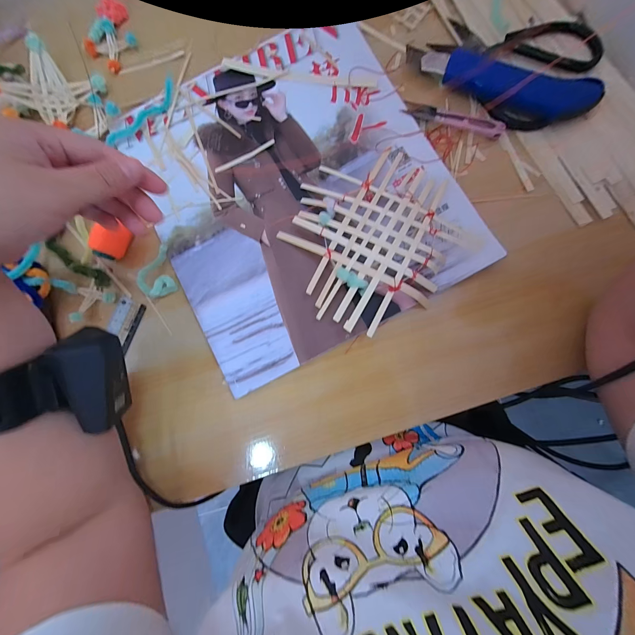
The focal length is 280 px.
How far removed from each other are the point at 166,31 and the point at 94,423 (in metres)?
0.411

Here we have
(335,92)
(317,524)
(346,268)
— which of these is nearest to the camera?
(317,524)

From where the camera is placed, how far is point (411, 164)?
0.284 metres

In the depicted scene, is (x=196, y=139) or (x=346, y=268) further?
(x=196, y=139)

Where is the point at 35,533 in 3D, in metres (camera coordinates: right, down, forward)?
(-0.187, 0.143, 0.187)

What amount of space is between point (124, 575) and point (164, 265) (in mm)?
251

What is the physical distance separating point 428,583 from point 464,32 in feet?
1.543

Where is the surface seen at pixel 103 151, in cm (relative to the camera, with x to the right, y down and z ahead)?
(-14.6, -11.3, 19.2)

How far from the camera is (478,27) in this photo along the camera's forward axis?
0.292 meters

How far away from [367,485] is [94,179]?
11.34 inches

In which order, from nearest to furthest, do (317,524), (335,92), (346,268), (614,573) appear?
(614,573) < (317,524) < (346,268) < (335,92)

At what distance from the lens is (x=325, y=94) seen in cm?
29.6

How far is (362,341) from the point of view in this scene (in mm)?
276

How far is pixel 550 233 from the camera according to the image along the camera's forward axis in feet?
0.909

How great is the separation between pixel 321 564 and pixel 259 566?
0.157 feet

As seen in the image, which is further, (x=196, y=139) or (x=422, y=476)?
(x=196, y=139)

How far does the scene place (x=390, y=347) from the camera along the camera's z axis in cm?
28.1

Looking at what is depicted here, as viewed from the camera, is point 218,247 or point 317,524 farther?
point 218,247

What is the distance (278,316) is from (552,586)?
24.7 centimetres

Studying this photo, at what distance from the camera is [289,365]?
10.52 inches

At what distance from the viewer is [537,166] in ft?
0.917

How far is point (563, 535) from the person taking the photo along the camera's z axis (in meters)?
0.155

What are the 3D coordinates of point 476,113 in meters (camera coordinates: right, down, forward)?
(0.163, -0.210, 0.290)
